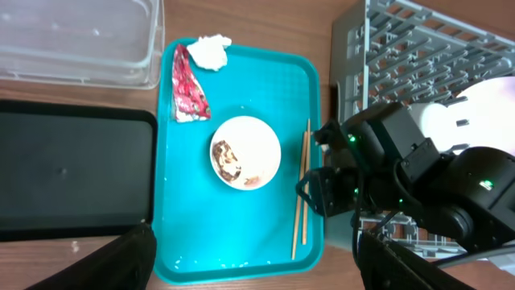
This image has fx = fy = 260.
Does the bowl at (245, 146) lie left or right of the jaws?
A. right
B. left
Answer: B
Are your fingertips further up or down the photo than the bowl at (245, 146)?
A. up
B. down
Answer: B
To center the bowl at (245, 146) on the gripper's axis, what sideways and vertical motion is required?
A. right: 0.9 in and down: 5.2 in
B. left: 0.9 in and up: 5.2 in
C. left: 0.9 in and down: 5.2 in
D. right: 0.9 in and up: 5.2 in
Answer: C
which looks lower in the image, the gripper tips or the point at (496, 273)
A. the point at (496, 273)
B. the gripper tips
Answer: A
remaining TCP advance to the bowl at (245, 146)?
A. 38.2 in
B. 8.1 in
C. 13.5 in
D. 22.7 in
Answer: C
